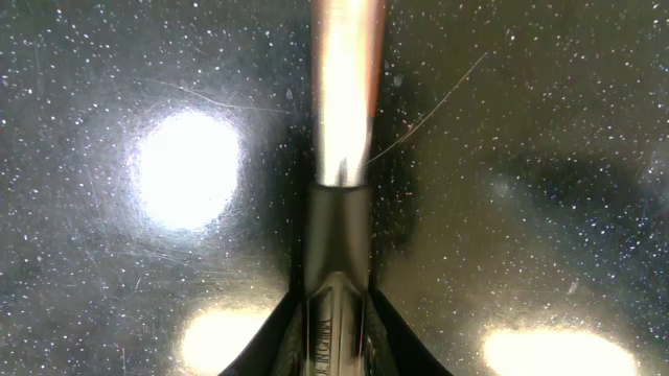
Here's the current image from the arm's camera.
measured depth of the steel-shafted hammer at (x=345, y=104): 0.074 m
sensor-to-spot at (x=389, y=307) distance: 0.080 m
the spot at (x=216, y=179) observed depth: 0.081 m
viewer distance to the spot at (x=418, y=278): 0.091 m
the spot at (x=389, y=322) depth from viewpoint: 0.074 m
camera depth of the spot at (x=343, y=356): 0.091 m
camera depth of the spot at (x=18, y=141): 0.076 m
the spot at (x=164, y=141) observed depth: 0.077 m
